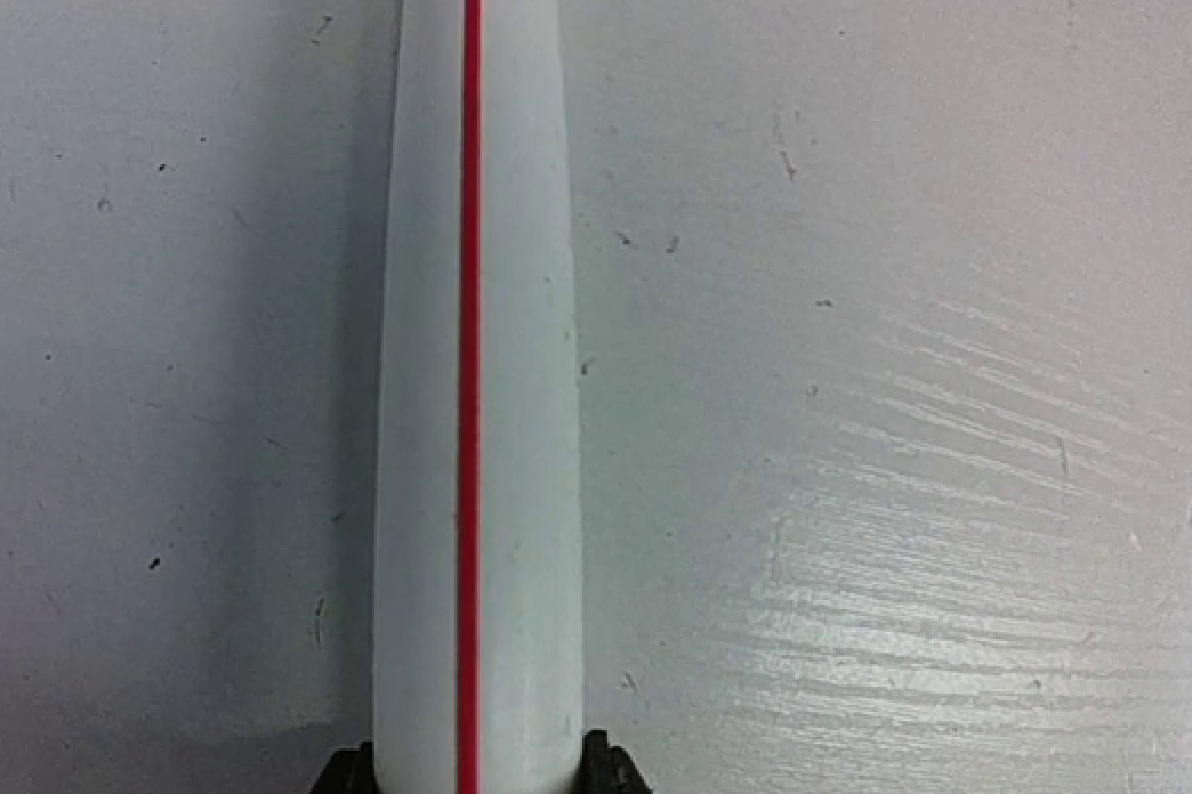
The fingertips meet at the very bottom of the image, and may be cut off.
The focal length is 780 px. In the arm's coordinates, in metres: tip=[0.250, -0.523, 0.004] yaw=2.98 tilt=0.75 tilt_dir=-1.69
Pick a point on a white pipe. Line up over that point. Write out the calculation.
White pipe: pixel (524, 676)
Going straight down, the gripper lands at: (491, 770)
Offset right in the image ≈ 0.004 m
Offset up in the image ≈ 0.014 m
Image right, in the arm's axes = (cos(yaw), sin(yaw)) = (cos(2.98), sin(2.98)) = (-0.987, 0.161)
Image up, in the arm's axes = (-sin(yaw), cos(yaw)) = (-0.161, -0.987)
Move = offset right · image right + offset up · image up = 0.004 · (-0.987, 0.161) + 0.014 · (-0.161, -0.987) = (-0.006, -0.013) m
Goal = tip + move = (0.250, -0.523) + (-0.006, -0.013) = (0.244, -0.536) m
Length of the move = √((-0.006)² + (-0.013)²) = 0.014 m
Lined up before moving (within 0.02 m)? 0.014 < 0.02, so yes
